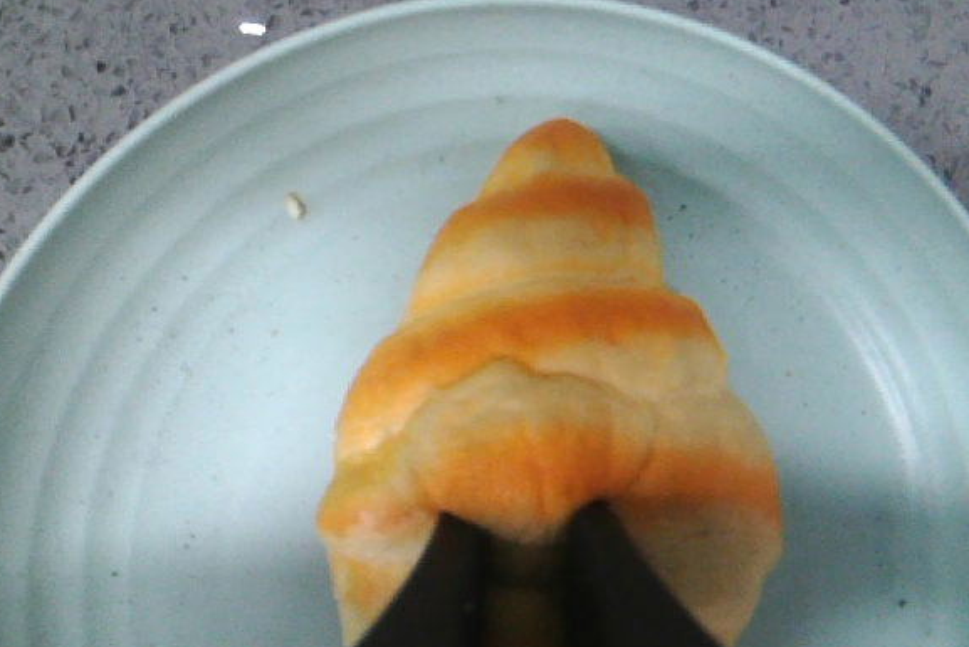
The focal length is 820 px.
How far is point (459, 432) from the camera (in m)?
0.11
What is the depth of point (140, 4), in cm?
16.0
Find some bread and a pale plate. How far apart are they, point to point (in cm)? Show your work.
Bread: pixel (546, 380), depth ≈ 11.6 cm
Pale plate: pixel (180, 330), depth ≈ 14.7 cm
Offset in the image plane ≈ 6.5 cm
Depth offset = 14.7 - 11.6 = 3.1 cm
Straight-line distance = √(offset in the image plane² + depth offset²) = √(6.5² + 3.1²) = 7.2 cm
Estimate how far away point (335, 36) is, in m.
0.14
